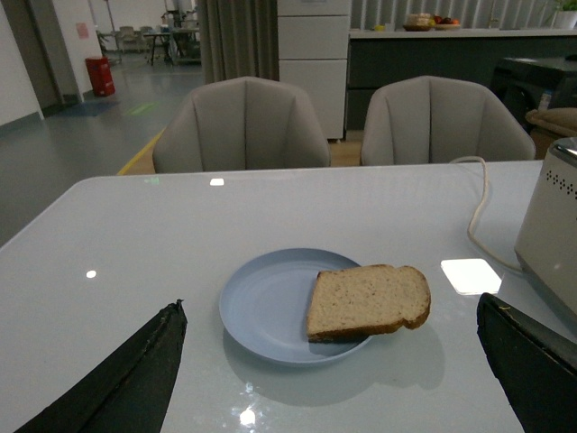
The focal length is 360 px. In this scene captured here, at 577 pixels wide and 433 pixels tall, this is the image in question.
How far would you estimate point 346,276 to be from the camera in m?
0.450

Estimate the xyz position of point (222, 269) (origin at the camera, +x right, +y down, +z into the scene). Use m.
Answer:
(-0.097, 0.070, 0.527)

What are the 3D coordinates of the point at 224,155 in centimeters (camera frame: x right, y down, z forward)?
(-18.4, -19.0, 104.0)

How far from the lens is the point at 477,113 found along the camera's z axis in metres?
0.994

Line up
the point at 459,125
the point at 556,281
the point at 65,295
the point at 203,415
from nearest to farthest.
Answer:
the point at 203,415, the point at 556,281, the point at 65,295, the point at 459,125

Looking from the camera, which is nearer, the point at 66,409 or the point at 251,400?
the point at 66,409

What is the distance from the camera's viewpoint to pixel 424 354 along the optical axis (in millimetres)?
389

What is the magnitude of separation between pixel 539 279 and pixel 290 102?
28.90 inches

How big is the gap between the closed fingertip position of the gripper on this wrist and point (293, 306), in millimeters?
362

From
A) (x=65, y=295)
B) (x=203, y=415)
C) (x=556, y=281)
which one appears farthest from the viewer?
(x=65, y=295)

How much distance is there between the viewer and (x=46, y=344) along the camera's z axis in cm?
41.7

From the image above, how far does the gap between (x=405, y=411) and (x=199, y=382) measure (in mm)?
202

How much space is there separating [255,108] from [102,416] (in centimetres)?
100.9

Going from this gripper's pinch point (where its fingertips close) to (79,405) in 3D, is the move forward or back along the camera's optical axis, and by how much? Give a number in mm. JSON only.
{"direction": "back", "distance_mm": 40}

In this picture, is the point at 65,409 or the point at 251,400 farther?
the point at 251,400

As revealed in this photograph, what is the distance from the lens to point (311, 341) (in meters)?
0.397

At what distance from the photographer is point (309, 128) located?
3.117 feet

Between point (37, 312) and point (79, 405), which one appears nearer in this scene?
point (79, 405)

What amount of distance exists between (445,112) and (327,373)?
0.886m

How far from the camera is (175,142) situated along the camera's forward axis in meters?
0.969

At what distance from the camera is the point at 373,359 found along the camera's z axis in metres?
0.385

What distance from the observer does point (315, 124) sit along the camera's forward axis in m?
0.959

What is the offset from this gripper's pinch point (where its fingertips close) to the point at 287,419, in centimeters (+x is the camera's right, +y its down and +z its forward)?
(-1.0, 16.1, 22.9)

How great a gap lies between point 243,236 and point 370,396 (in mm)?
335

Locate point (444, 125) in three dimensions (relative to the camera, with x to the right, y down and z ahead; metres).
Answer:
(0.441, -0.270, 1.011)

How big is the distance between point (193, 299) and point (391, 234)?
33.6 centimetres

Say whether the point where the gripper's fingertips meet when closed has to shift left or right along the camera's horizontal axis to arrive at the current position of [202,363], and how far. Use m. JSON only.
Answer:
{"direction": "left", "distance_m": 0.101}
